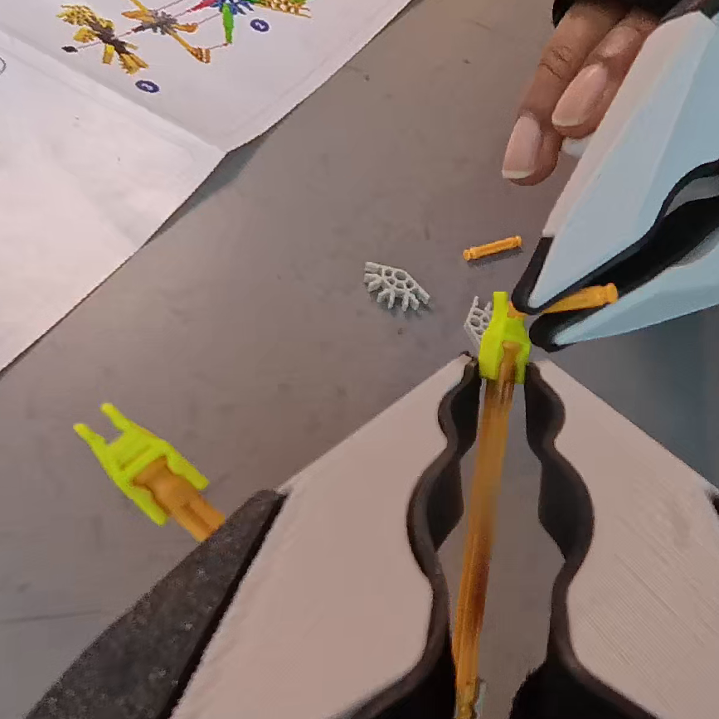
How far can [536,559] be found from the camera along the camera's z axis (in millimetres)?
181

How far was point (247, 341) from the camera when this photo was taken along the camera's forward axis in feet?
0.678

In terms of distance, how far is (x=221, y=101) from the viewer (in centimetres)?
25.7

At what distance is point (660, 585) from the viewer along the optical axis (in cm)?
7.3

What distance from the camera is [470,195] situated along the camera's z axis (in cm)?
26.2

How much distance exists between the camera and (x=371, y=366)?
0.687ft

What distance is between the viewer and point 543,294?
13.2 cm
